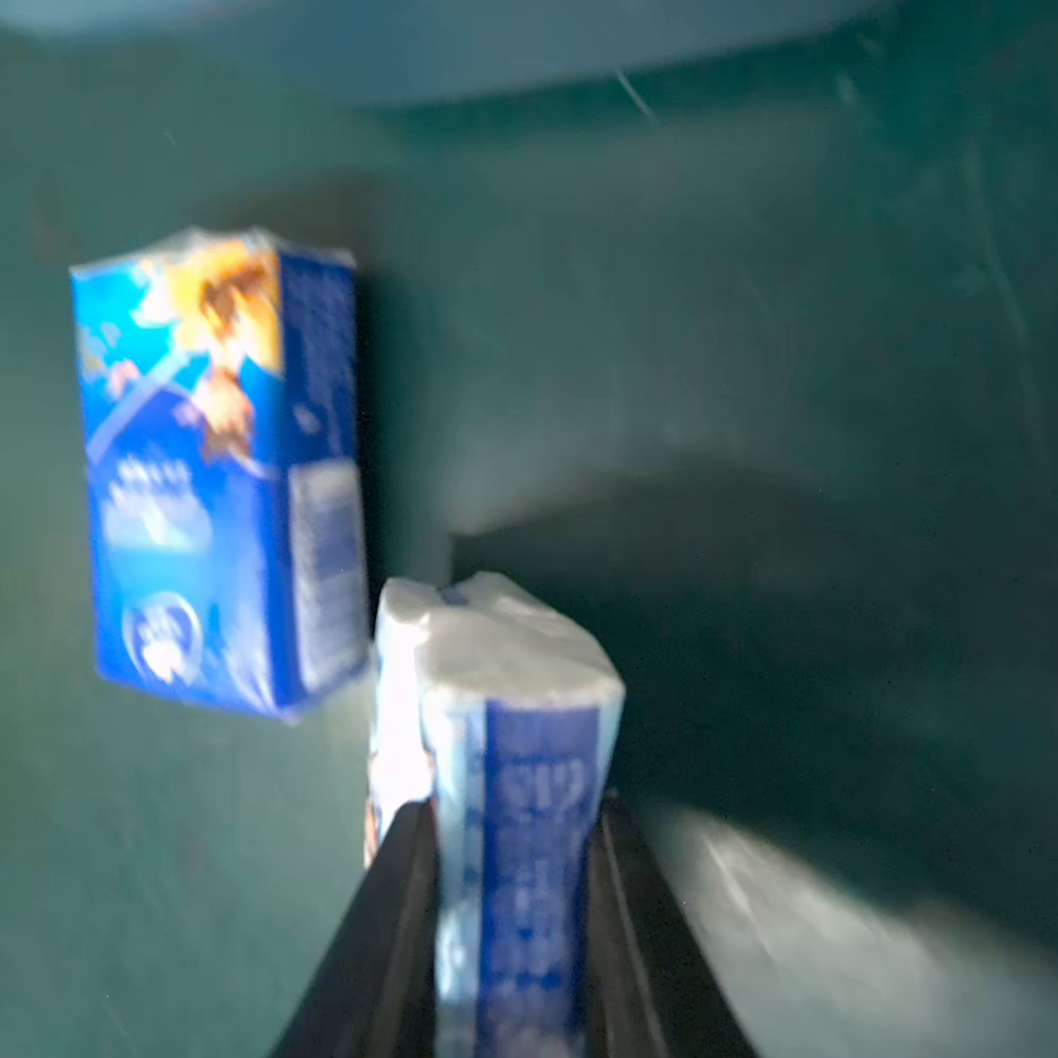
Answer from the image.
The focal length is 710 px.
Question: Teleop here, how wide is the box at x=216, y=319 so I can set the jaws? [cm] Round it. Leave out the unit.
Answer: 5

